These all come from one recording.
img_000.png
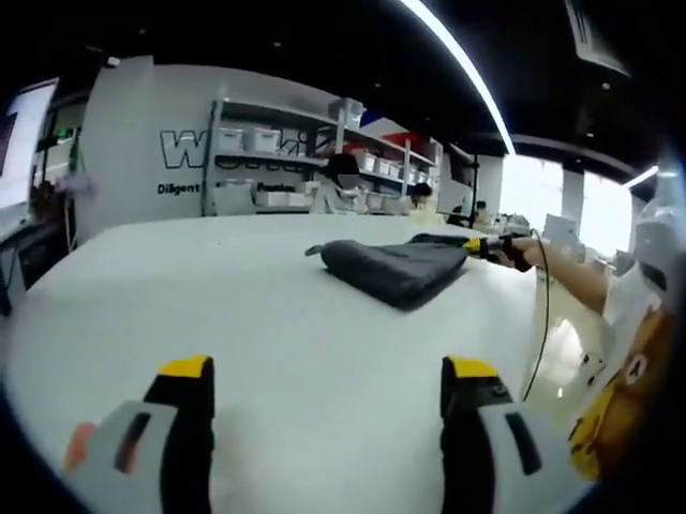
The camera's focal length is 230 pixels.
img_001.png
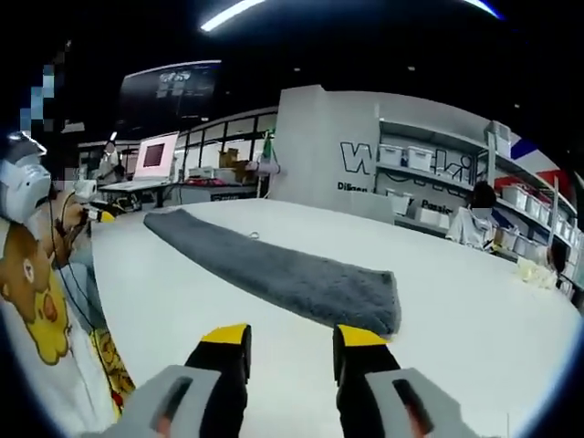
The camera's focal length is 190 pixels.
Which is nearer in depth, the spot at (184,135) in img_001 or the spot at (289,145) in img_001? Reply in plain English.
Going with the spot at (289,145) in img_001.
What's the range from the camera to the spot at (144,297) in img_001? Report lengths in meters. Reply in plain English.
The depth is 0.21 m.
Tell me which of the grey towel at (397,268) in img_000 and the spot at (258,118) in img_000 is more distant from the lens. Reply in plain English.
The spot at (258,118) in img_000 is more distant.
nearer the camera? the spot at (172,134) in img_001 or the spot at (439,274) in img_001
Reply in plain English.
The spot at (439,274) in img_001 is the nearer one.
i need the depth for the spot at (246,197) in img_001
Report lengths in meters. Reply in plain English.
It's 2.96 m away.
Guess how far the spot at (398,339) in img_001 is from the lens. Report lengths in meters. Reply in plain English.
Its depth is about 0.19 m.
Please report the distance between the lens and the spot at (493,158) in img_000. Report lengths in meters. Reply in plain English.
Roughly 4.73 m from the viewpoint.
